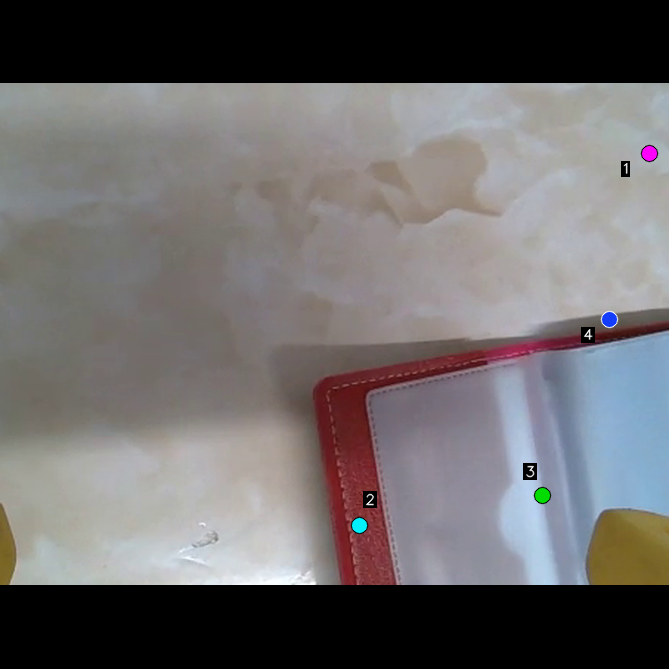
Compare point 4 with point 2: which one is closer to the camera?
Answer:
Point 2 is the nearer one.
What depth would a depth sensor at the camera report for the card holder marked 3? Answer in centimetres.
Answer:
It's about 19.3 centimetres away.
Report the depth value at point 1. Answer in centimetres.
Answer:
It's 20.8 centimetres away.
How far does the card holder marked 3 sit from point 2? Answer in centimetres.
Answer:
~6.5 centimetres
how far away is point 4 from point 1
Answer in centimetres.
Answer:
Looks like 6.1 centimetres.
